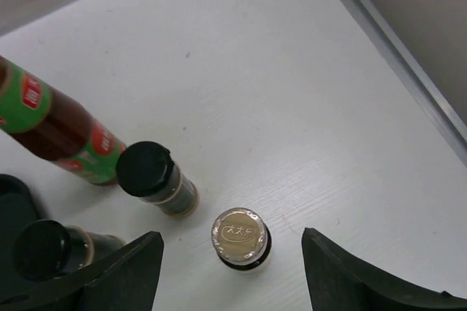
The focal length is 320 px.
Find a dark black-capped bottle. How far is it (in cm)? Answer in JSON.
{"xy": [149, 175], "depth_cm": 22.0}
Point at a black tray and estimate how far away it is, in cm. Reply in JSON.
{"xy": [9, 209], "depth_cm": 32.9}
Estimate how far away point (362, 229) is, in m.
0.310
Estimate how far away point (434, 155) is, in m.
0.324
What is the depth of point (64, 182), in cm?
33.3
